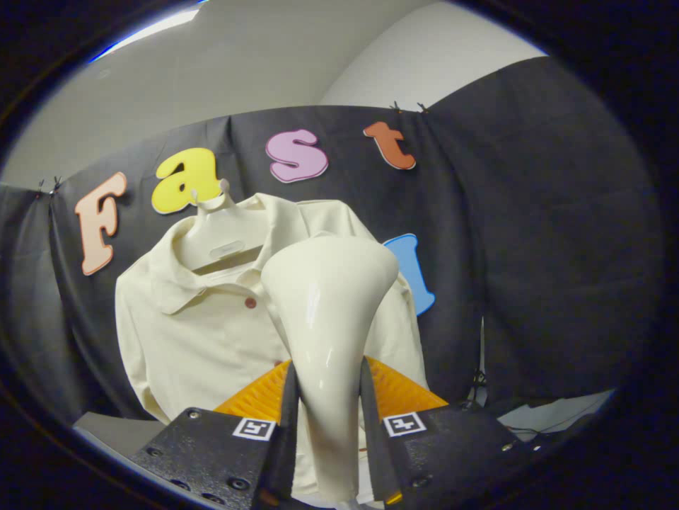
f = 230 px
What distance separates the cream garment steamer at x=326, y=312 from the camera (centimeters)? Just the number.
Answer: 12.5
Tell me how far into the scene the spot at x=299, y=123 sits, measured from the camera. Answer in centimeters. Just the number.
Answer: 71.7
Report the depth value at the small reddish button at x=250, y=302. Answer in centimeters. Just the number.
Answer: 24.8
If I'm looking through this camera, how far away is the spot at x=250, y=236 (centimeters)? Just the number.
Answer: 28.0
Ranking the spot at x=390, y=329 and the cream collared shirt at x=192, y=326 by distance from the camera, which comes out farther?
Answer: spot at x=390, y=329
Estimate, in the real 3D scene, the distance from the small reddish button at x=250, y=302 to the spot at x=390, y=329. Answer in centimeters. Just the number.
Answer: 18.9
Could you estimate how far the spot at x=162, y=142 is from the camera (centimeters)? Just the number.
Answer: 52.6
